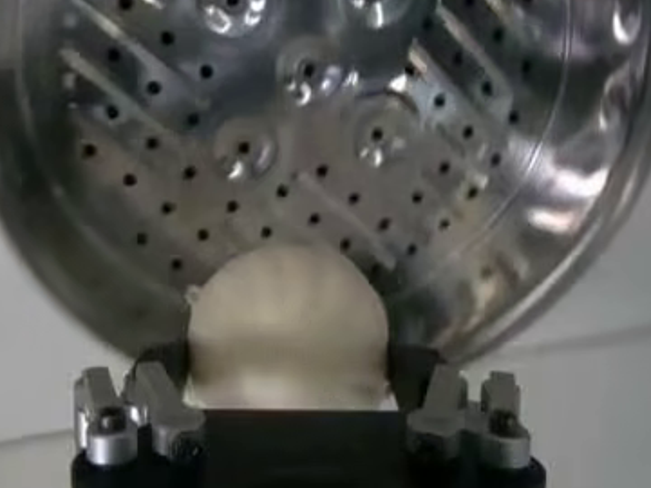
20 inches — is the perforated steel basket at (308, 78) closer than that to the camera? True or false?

True.

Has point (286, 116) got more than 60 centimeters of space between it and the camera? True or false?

False.

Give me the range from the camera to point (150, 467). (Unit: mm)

140 millimeters.

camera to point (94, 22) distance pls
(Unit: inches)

10.2 inches.

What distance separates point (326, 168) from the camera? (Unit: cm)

31.4 centimeters.

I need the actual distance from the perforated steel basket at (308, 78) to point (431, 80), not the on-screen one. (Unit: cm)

6.4 centimeters.

